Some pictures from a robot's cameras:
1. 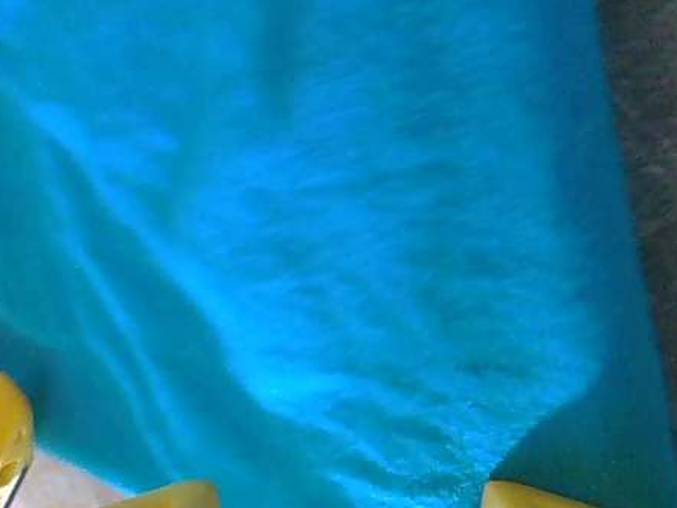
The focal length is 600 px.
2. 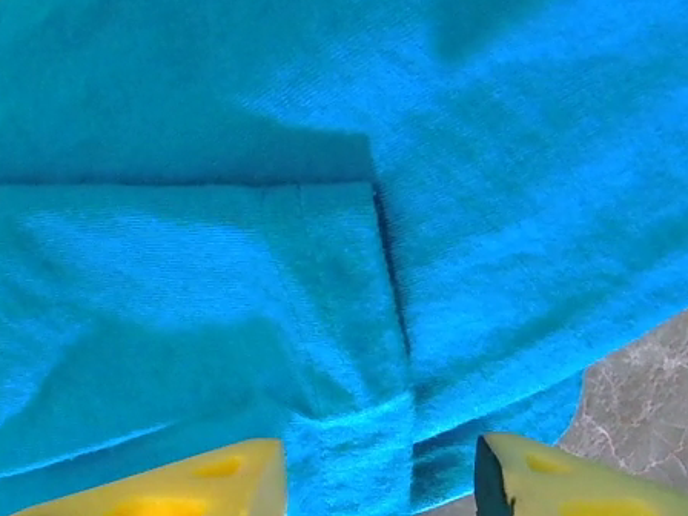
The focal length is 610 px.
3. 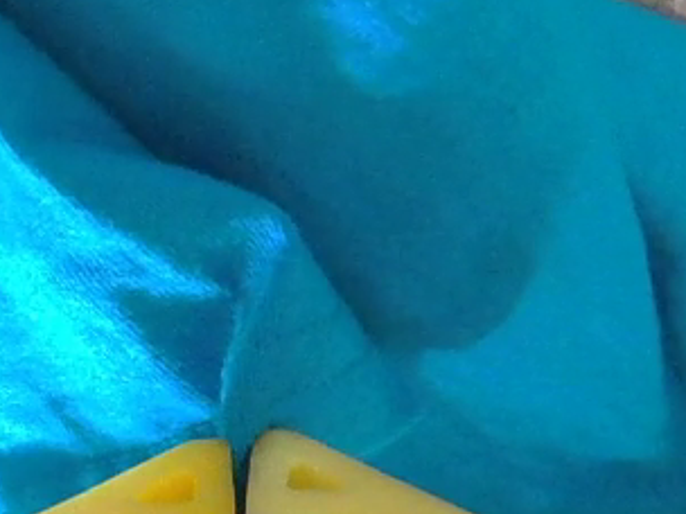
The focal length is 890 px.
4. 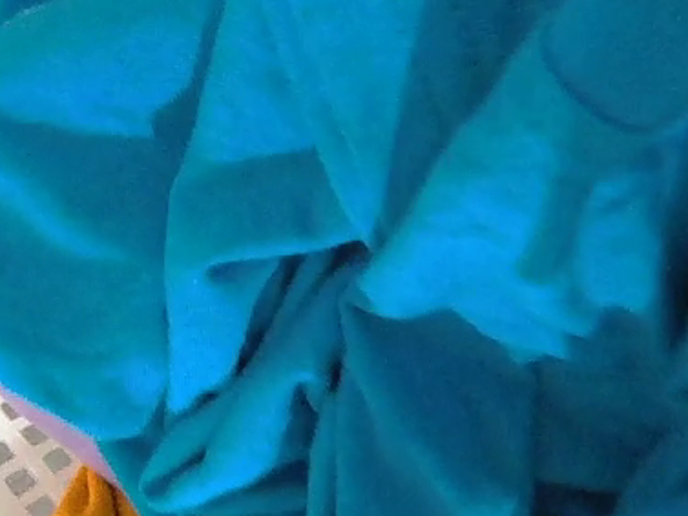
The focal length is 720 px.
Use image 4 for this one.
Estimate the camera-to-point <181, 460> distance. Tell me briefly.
14.6 cm or so.
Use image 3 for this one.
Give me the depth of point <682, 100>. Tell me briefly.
I'd estimate 13.3 cm.
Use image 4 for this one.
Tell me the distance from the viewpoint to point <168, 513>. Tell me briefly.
Estimated at 16.0 cm.
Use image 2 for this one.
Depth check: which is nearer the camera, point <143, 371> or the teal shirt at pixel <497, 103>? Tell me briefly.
The closer one is the teal shirt at pixel <497, 103>.
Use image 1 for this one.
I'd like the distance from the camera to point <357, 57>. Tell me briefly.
Around 7.7 cm.
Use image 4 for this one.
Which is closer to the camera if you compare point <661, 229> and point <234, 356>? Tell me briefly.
Closer: point <661, 229>
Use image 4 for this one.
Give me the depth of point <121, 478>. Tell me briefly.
I'd estimate 15.9 cm.
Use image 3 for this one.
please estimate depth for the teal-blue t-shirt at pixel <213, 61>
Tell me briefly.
10.2 cm or so.
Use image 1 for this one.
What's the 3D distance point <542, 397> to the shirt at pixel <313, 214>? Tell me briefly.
Somewhere around 4.2 cm.
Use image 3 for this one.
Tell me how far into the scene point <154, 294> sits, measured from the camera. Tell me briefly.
That's 10.3 cm.
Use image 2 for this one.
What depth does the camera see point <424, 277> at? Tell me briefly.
Somewhere near 11.0 cm.
